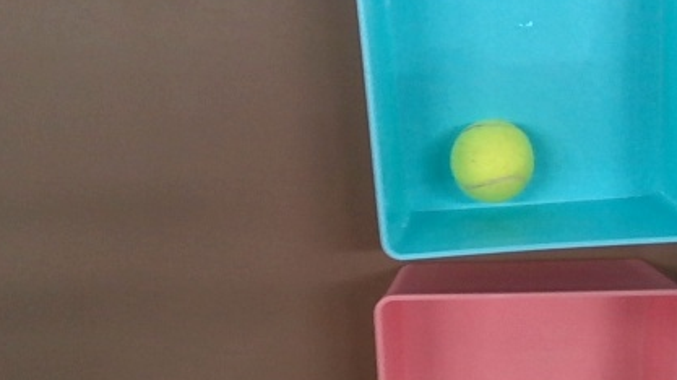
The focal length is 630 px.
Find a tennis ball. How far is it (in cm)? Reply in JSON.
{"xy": [489, 161], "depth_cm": 48.3}
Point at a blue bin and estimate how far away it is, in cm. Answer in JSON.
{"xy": [366, 39], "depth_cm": 42.5}
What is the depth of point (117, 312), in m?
0.589
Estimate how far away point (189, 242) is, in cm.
56.8
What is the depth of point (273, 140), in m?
0.542
